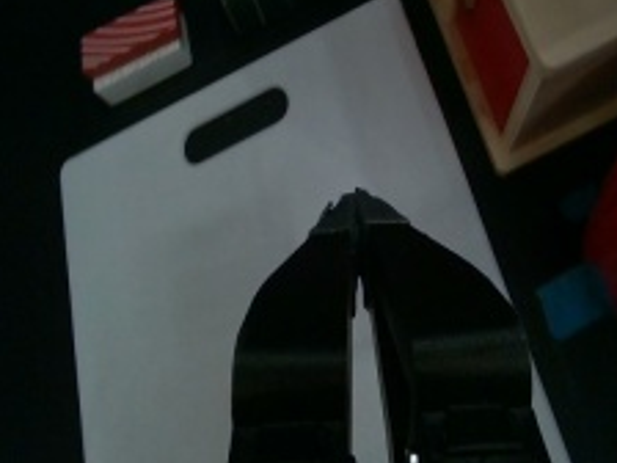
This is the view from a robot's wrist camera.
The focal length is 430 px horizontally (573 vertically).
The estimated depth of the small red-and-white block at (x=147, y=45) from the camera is 30.8 centimetres.
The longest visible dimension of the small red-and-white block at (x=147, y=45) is 7.7 centimetres.
